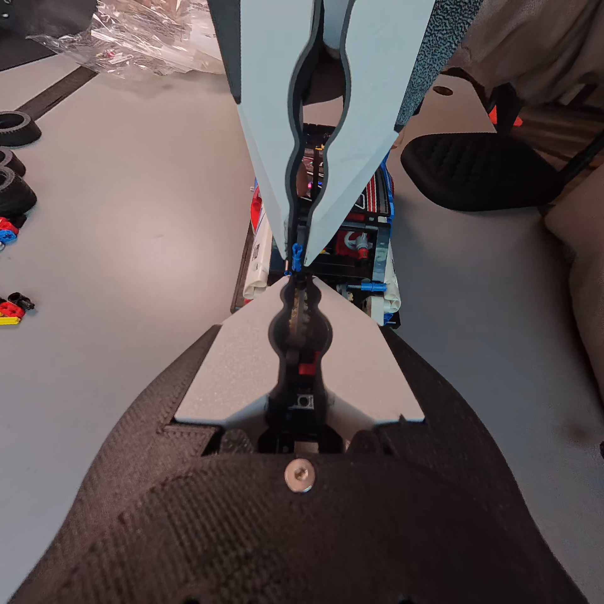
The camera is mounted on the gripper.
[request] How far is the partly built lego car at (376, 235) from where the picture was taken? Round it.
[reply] Along the camera's viewing axis, the partly built lego car at (376, 235) is 16 centimeters out.
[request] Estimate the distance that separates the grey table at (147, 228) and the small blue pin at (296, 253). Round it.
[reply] The vector from the grey table at (147, 228) to the small blue pin at (296, 253) has a length of 17 centimeters.
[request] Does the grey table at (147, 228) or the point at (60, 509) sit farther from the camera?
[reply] Seen from the camera, of the grey table at (147, 228) and the point at (60, 509) the further one is the grey table at (147, 228).
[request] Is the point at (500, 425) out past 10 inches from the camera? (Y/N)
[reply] N
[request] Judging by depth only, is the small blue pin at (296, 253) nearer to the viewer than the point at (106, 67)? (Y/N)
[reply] Y
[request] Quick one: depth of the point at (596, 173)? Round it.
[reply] From where the picture was taken, the point at (596, 173) is about 23 centimeters away.
